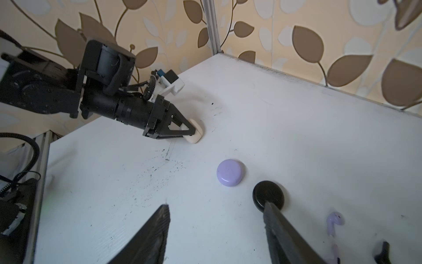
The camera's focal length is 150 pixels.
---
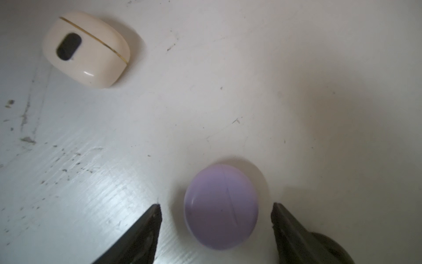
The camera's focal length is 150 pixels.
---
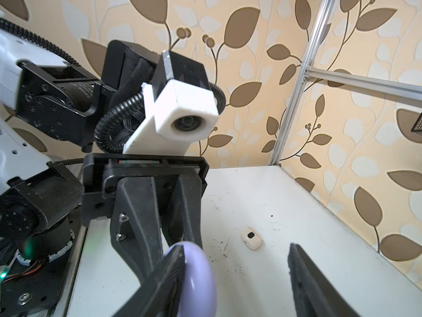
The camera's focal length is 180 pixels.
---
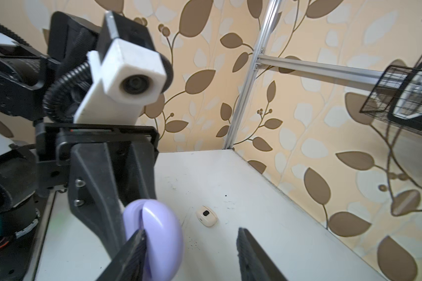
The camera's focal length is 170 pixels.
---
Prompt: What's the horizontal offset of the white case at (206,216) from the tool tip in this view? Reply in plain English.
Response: In the left-right direction, the white case at (206,216) is displaced from the claw by 4.1 cm to the right.

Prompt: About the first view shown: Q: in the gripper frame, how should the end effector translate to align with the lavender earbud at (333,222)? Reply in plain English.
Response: Getting the TCP in line with the lavender earbud at (333,222) takes 17.1 cm to the right and 12.3 cm down.

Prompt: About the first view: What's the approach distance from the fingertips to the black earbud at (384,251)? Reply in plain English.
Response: Projected onto the approach axis, the distance from the fingertips to the black earbud at (384,251) comes to 3.5 cm.

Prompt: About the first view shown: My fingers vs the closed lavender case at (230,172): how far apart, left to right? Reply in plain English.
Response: Compared with the fingertips, the closed lavender case at (230,172) sits off to the side by 2.8 cm to the right.

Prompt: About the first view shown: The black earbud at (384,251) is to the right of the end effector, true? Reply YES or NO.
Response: YES

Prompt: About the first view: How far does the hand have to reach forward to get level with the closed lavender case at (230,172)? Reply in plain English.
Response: The forward offset of the closed lavender case at (230,172) from the gripper's fingertips along the gripper's pointing direction is 14.9 cm.

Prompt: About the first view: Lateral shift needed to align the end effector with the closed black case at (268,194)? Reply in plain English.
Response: The left/right displacement of the closed black case at (268,194) relative to the tool tip is 8.7 cm to the right.

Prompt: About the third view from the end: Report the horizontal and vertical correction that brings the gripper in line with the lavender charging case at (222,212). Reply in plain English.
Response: Before approaching the lavender charging case at (222,212), the arm must first move 0.5 cm to the right and 0.2 cm up.

